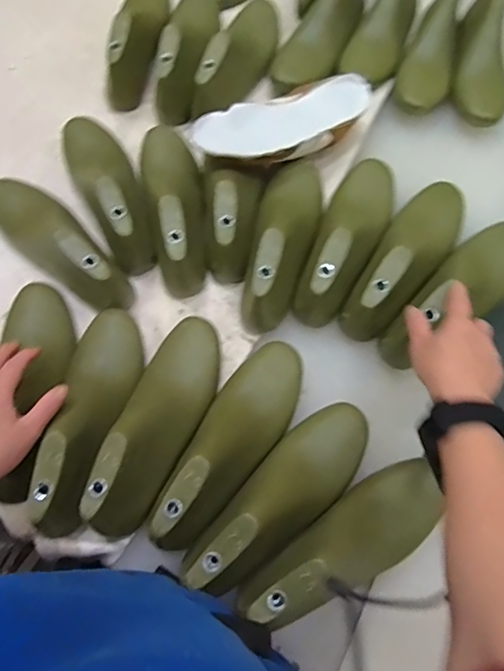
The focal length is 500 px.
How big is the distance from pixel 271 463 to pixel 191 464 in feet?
0.329

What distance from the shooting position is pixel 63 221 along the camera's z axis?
1.921 feet

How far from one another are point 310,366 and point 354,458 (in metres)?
0.122

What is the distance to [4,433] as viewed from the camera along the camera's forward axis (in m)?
0.450

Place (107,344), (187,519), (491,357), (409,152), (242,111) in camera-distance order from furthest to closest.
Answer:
(409,152), (242,111), (107,344), (187,519), (491,357)

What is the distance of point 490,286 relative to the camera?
59.5 cm

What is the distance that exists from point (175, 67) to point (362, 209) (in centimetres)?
31.7

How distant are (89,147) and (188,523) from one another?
48.3 cm

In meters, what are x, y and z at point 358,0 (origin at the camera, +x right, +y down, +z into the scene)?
(0.159, -0.499, 0.754)

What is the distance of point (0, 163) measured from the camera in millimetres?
711

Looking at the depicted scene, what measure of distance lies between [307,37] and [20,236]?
1.672 feet

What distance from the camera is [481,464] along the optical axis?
0.356 m

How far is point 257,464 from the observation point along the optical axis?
20.65 inches

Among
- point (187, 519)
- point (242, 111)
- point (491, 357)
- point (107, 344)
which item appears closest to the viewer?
point (491, 357)

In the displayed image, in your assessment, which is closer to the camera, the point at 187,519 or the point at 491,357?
the point at 491,357

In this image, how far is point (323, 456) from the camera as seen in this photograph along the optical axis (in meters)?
0.530

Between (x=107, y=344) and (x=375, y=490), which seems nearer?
(x=375, y=490)

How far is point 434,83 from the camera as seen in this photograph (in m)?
0.728

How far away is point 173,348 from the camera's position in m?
0.562

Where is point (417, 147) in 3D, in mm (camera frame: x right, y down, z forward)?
(232, -263, 708)

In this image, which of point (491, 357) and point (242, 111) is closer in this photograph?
point (491, 357)

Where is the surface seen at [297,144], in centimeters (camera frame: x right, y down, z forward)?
(5.6, -23.8, 63.1)

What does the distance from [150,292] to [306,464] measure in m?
0.283
